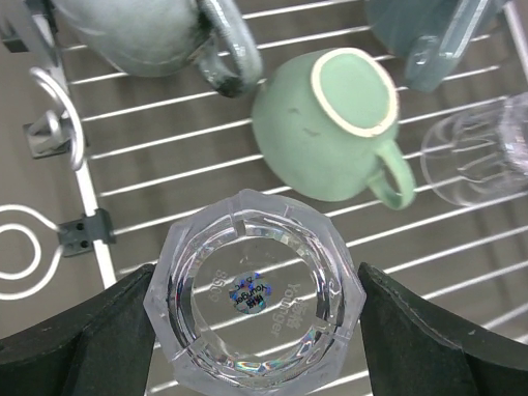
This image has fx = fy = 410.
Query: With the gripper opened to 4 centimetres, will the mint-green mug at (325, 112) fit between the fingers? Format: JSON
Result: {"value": false}
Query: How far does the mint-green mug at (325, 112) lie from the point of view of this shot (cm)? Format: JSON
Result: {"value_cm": 20.3}
